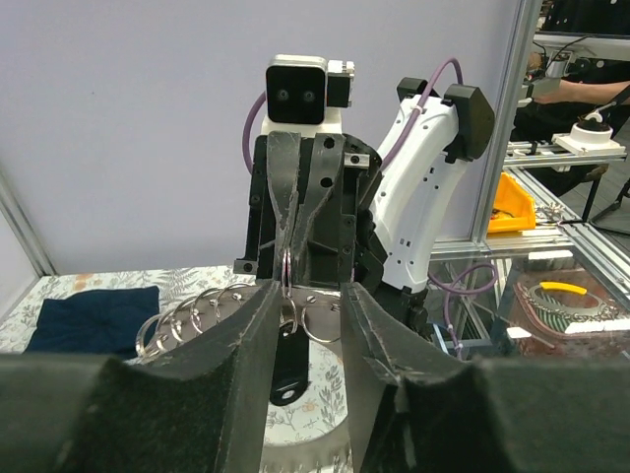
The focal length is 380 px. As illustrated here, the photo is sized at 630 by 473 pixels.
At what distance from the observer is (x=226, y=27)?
2.157 feet

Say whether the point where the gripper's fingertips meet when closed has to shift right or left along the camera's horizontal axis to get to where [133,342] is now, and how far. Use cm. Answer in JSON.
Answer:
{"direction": "left", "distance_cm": 31.6}

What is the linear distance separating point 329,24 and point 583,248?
72.5 centimetres

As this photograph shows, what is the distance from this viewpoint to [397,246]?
0.54 m

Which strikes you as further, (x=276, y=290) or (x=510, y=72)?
(x=510, y=72)

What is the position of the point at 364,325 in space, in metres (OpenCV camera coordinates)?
(0.012, 0.021, 0.098)

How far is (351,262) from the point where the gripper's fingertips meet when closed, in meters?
0.10

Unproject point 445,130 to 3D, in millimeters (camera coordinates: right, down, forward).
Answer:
(142, -123, 423)

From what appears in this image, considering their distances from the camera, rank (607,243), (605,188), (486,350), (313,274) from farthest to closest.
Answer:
(605,188), (607,243), (486,350), (313,274)

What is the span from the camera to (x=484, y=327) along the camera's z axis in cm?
68.5

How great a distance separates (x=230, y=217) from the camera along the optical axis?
862 millimetres

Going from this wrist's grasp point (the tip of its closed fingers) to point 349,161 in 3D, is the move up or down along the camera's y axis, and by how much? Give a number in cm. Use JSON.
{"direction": "up", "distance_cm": 7.3}

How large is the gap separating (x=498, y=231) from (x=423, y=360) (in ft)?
3.06

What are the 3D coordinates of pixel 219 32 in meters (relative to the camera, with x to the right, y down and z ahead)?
(-0.171, -0.365, 0.661)

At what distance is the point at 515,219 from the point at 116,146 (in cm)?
89.5

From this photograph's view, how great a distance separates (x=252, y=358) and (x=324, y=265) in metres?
0.15

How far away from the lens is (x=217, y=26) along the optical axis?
0.66 metres

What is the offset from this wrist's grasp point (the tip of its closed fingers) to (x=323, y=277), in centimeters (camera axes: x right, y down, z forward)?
(0.7, 0.3, 8.1)

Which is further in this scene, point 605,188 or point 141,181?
point 605,188

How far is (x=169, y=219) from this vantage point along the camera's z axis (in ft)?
2.81

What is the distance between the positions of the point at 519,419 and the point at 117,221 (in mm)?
948

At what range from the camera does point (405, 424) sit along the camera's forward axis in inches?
2.10

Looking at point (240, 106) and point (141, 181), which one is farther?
point (141, 181)

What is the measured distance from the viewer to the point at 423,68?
71.0 centimetres

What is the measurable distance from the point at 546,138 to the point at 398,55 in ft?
3.59

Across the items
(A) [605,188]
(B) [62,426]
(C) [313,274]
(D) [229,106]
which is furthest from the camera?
(A) [605,188]

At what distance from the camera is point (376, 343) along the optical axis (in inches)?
3.36
